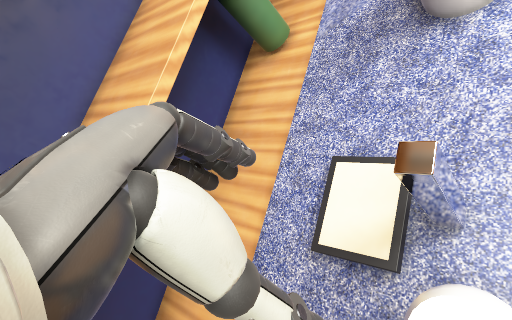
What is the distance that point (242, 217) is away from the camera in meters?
0.797

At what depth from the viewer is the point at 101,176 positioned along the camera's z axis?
6.7 centimetres

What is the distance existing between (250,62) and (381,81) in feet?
1.677

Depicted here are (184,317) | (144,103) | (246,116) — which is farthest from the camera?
(246,116)

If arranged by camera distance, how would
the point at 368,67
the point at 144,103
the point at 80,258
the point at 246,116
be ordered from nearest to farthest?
the point at 80,258 < the point at 144,103 < the point at 368,67 < the point at 246,116

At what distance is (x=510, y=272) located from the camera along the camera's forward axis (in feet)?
1.390

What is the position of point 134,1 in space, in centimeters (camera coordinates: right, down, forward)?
(-30.6, -39.9, 77.6)

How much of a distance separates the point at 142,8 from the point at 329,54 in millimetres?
486

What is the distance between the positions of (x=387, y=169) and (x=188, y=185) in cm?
54.8

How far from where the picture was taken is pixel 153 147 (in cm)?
8.8

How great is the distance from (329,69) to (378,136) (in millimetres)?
251

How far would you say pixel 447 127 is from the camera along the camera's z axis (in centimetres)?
55.2

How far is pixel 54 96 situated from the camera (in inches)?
25.67

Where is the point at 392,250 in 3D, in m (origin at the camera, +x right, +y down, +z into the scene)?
(0.224, 0.148, 0.506)

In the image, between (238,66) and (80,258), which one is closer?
(80,258)

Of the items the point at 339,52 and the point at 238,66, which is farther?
the point at 238,66

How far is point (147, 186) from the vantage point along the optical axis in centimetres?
7.5

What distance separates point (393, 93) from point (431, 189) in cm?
34.8

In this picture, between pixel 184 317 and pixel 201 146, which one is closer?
pixel 201 146

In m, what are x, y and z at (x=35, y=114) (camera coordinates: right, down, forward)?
(-0.449, -0.093, 0.628)

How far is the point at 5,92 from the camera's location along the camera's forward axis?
0.592 metres

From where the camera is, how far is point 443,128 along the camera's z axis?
0.556 m

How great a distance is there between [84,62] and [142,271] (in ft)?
1.749
